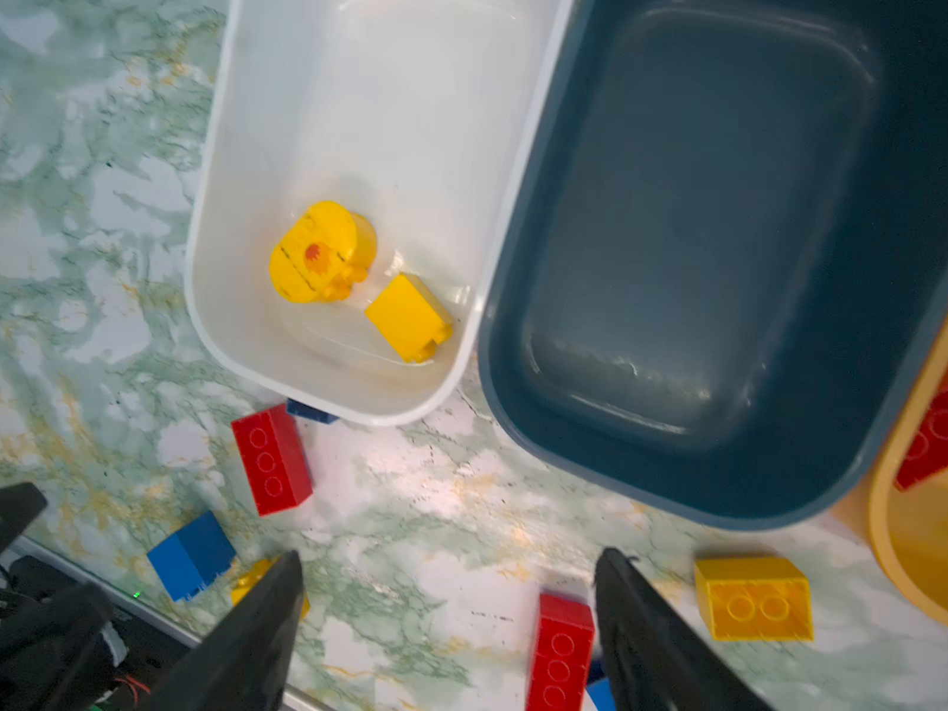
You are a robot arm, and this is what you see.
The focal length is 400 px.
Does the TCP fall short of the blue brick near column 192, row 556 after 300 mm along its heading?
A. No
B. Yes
A

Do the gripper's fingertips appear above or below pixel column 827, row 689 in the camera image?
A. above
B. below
A

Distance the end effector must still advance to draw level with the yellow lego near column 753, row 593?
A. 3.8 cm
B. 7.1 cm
B

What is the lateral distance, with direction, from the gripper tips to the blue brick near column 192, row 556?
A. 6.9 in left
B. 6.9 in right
A

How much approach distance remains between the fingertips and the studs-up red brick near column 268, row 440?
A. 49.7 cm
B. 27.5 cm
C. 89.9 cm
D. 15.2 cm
D

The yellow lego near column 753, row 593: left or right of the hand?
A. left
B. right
B

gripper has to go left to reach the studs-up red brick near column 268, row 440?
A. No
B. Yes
B

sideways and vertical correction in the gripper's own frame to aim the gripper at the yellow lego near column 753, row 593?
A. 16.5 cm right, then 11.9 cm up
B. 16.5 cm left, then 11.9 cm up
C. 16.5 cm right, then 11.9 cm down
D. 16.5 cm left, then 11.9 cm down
C

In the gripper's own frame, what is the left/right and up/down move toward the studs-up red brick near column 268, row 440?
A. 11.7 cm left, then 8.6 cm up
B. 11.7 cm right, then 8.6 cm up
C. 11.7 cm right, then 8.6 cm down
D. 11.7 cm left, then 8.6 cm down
D

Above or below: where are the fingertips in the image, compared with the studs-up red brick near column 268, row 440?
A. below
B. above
A

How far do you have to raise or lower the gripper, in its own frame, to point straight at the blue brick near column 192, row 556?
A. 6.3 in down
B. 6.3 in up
A

